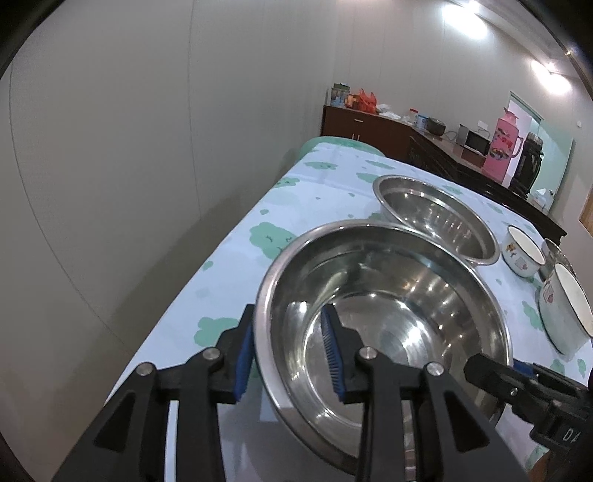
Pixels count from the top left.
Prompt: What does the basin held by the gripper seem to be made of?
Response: It seems to be made of shiny stainless steel.

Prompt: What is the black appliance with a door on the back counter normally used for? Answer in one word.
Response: Heating

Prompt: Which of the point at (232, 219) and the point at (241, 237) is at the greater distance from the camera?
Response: The point at (232, 219)

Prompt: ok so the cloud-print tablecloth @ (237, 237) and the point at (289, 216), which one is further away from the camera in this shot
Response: The point at (289, 216)

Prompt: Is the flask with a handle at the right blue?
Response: No, it's pink.

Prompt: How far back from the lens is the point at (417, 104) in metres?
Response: 2.062 m

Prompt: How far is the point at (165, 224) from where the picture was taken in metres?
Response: 0.465 m

